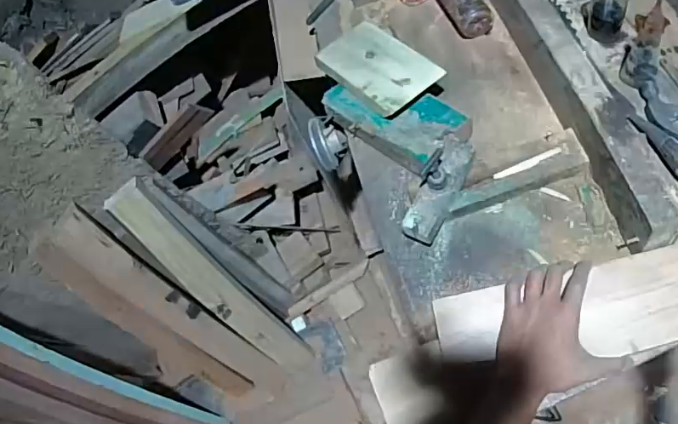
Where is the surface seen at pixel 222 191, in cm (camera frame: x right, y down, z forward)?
(-27.8, -5.0, 121.4)

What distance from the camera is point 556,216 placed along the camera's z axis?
2.135 feet

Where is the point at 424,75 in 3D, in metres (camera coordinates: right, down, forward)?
(0.112, -0.192, 0.716)

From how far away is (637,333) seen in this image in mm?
511

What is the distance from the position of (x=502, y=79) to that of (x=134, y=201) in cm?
68.7

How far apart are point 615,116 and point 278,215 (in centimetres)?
93.0

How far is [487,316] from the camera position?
578 mm

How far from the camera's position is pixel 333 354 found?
1405 millimetres

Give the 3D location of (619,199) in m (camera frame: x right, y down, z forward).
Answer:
(0.340, -0.020, 0.575)

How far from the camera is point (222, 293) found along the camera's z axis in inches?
45.34

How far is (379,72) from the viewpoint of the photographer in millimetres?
743

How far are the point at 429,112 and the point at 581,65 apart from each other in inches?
8.55

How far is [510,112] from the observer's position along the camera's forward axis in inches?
29.24

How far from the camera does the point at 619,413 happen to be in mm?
1165

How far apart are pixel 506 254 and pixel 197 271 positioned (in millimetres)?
691

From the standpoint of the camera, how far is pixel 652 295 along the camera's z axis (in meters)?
0.529
